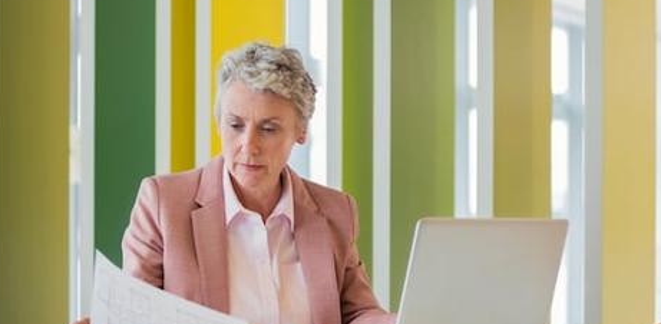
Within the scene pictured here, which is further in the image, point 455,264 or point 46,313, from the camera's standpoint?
point 46,313

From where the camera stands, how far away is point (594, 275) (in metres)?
3.78

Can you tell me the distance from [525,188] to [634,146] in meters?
0.42

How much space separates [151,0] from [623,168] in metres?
1.49

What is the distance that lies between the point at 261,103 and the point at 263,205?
229 millimetres

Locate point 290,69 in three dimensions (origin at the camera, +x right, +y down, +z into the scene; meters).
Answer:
(-0.08, -0.19, 2.76)

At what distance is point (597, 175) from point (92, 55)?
146 cm

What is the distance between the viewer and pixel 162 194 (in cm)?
273

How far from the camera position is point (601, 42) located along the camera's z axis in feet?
12.6

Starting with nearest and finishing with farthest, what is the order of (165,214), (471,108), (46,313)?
1. (165,214)
2. (46,313)
3. (471,108)

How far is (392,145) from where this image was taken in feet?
12.7

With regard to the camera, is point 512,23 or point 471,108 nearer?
point 512,23

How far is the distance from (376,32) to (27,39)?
98 centimetres

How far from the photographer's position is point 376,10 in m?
3.84

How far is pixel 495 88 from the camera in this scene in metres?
3.79

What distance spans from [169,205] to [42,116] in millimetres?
1140

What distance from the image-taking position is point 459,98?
10695 mm

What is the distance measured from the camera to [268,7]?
391 centimetres

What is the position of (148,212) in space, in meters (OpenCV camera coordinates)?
(-0.37, 0.10, 2.73)

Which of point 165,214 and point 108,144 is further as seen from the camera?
point 108,144

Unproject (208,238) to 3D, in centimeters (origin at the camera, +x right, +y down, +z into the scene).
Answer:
(-25, 16, 271)

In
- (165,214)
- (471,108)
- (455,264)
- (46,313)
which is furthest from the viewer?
(471,108)

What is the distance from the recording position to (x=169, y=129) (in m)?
3.69
